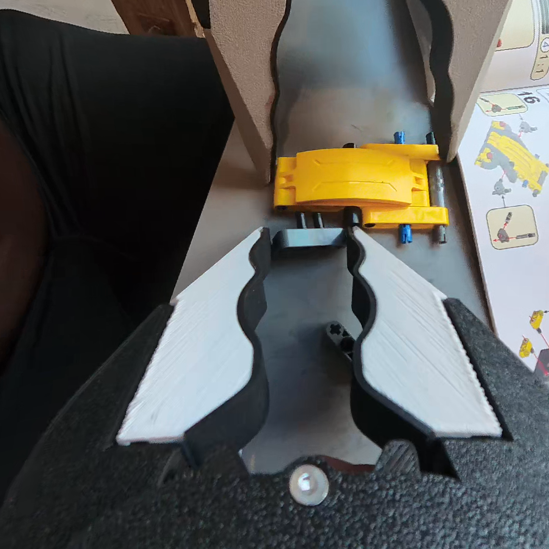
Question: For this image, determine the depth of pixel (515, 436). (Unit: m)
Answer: 0.058 metres

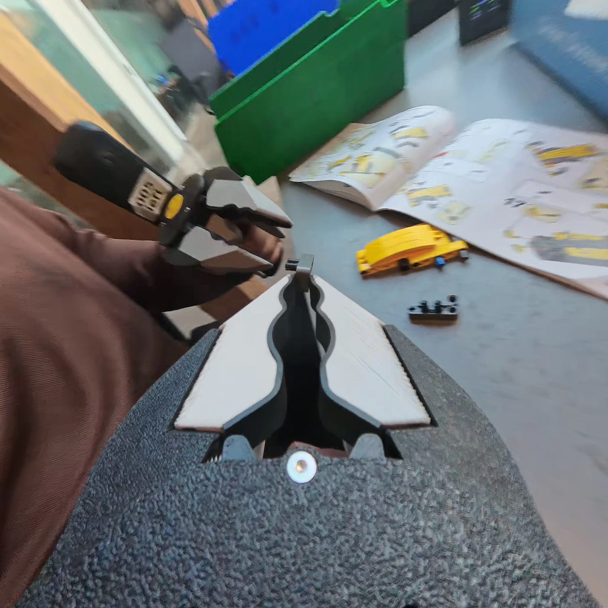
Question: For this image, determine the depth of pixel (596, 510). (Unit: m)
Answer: 0.103 metres

